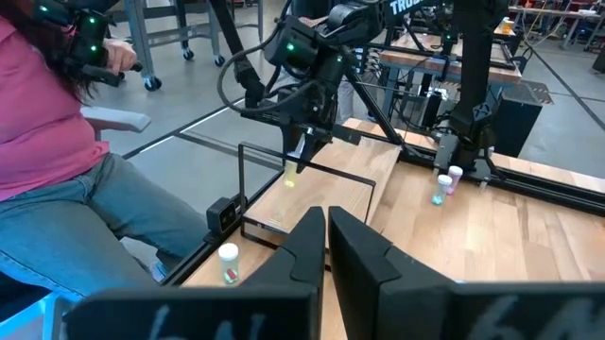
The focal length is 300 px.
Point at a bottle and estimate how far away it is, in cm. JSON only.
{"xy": [444, 179], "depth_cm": 62.0}
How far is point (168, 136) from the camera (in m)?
2.734
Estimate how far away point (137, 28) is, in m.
3.253
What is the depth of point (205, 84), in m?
3.909
